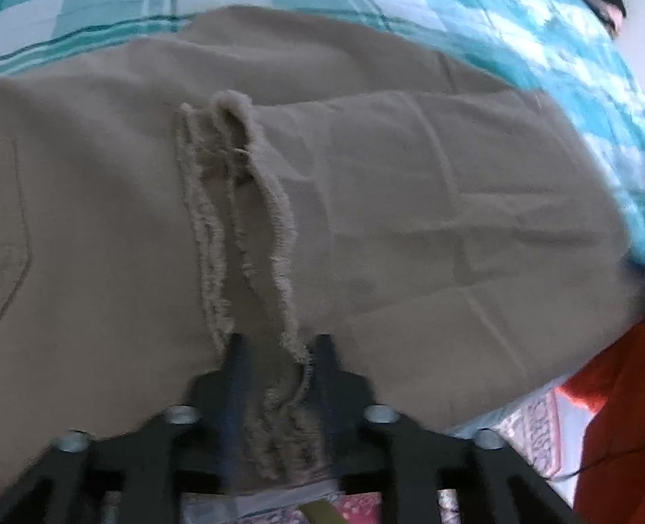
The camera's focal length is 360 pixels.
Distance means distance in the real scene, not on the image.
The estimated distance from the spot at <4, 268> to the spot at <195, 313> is 3.3 in.
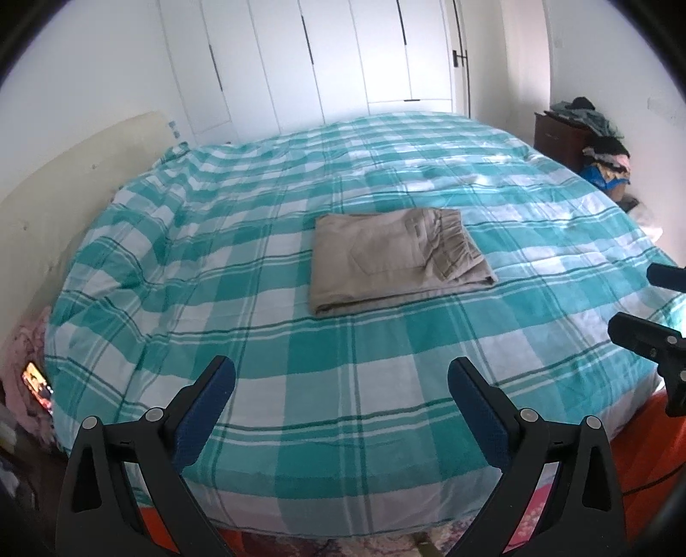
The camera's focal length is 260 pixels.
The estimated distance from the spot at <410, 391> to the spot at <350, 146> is 39.0 in.
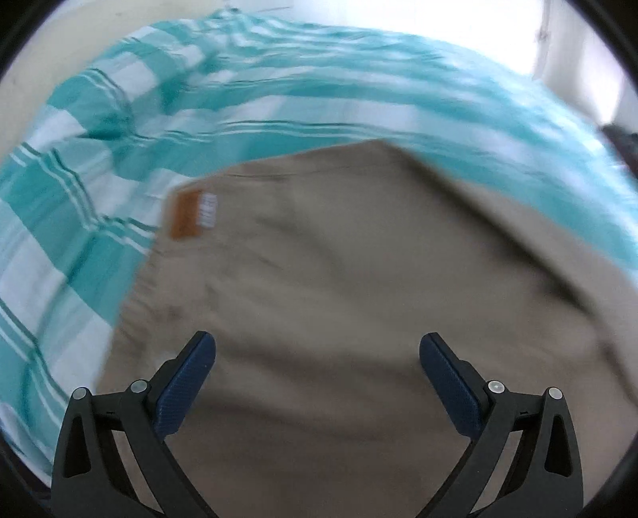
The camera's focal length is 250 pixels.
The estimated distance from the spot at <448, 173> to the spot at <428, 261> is 4.4 in.
